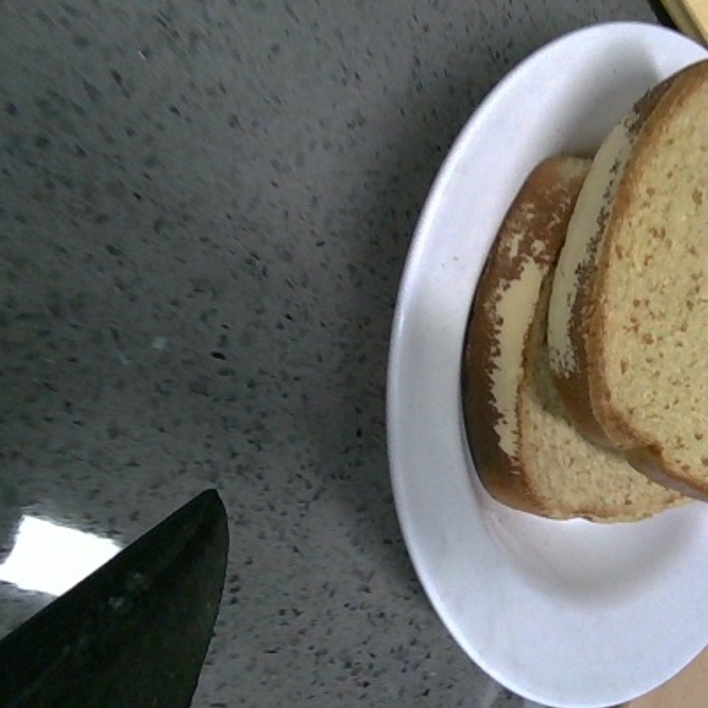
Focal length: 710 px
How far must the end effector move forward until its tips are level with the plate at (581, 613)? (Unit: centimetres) 7.4 cm
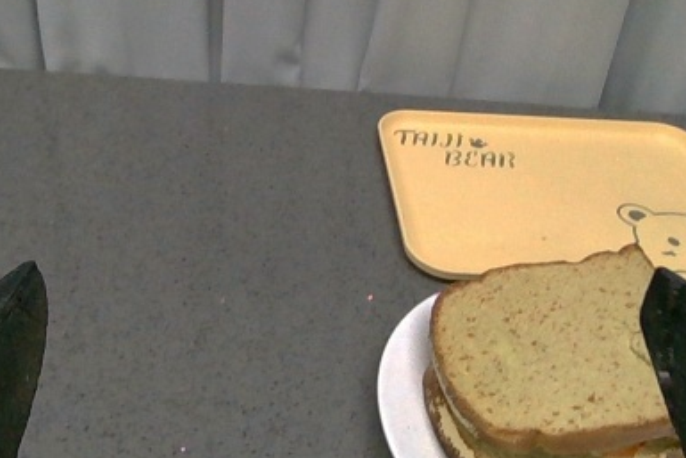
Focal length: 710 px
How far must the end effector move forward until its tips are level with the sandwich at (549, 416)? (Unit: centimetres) 15.8 cm
